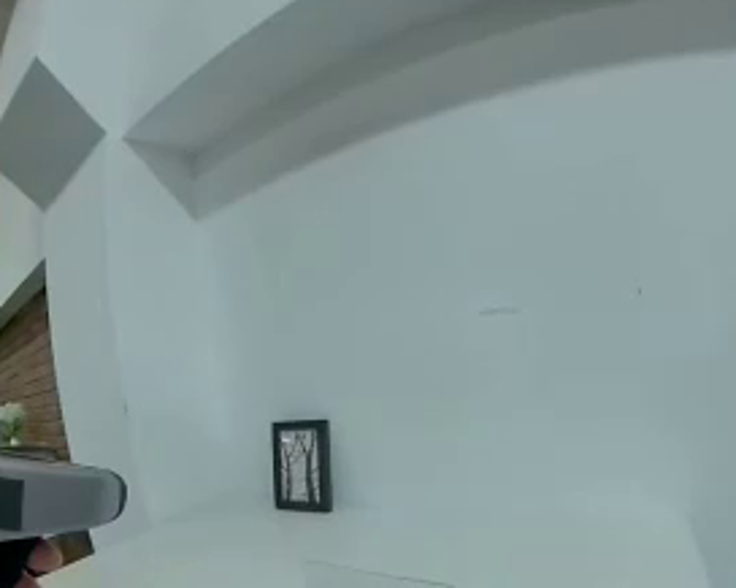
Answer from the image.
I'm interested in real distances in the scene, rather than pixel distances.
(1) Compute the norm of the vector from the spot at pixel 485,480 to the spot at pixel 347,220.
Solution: Close to 0.434 m.
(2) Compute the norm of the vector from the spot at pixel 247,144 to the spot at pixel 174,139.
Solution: Close to 0.162 m.
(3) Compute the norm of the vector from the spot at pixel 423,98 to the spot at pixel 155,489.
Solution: Close to 0.763 m.
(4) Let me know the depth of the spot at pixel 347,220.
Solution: 0.646 m from the camera.
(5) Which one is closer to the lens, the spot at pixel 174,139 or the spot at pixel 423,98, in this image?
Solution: The spot at pixel 423,98 is nearer the lens.
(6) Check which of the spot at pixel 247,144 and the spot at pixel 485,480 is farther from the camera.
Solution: The spot at pixel 247,144 is farther.
